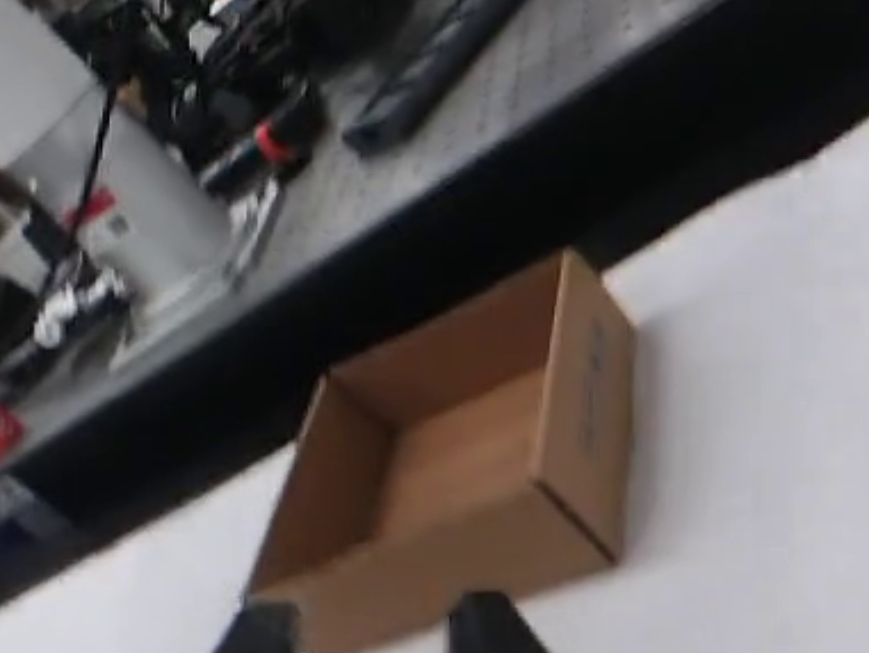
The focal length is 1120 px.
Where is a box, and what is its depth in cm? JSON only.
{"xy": [459, 466], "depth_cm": 51.1}
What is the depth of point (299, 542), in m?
0.480
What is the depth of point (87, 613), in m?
0.662
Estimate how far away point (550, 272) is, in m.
0.487
